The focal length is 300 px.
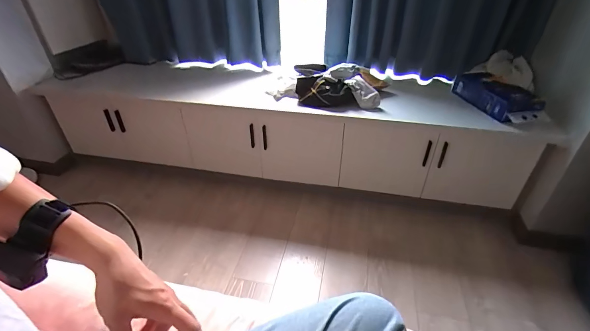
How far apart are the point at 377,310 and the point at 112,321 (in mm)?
329

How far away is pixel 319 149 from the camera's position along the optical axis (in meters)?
1.42

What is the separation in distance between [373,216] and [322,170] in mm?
336

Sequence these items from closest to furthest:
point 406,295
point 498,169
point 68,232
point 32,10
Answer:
point 68,232 < point 406,295 < point 498,169 < point 32,10

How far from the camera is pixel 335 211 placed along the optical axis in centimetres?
152.6

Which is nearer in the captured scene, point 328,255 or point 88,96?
point 328,255

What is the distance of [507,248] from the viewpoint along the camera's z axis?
4.168 ft

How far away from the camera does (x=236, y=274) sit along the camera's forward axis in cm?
117.1

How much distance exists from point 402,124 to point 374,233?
22.27 inches

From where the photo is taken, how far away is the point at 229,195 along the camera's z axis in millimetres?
1619

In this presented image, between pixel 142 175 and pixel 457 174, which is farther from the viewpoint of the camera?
pixel 142 175

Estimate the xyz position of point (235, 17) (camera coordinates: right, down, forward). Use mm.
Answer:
(-369, -918, 1870)

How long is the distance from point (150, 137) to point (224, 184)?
46.2 centimetres

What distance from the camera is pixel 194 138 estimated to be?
4.953 feet

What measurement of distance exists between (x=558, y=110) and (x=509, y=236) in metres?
0.54

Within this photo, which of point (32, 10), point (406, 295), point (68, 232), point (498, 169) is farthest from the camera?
point (32, 10)

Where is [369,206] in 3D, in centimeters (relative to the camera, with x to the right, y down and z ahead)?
(36.9, 20.4, 149.0)

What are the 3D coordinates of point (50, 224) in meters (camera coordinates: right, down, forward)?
(-0.273, 0.067, 0.337)

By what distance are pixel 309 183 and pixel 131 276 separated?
1232 millimetres

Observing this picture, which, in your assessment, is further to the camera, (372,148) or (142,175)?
(142,175)

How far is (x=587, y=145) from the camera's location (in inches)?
41.30

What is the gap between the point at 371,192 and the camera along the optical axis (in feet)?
4.89

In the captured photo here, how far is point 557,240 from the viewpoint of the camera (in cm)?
118.7
